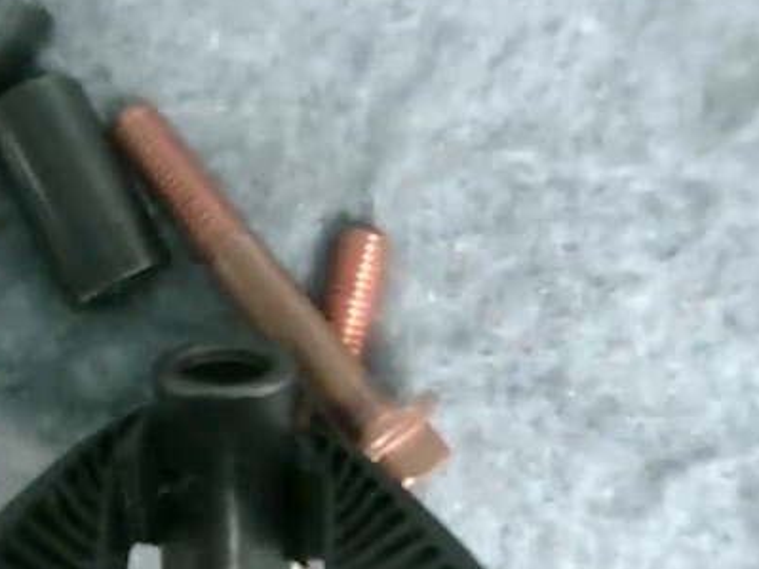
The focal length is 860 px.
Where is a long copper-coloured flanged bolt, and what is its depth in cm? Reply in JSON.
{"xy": [394, 436], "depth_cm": 12.5}
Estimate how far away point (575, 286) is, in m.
0.139
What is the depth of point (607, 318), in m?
0.138
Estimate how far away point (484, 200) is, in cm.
14.0
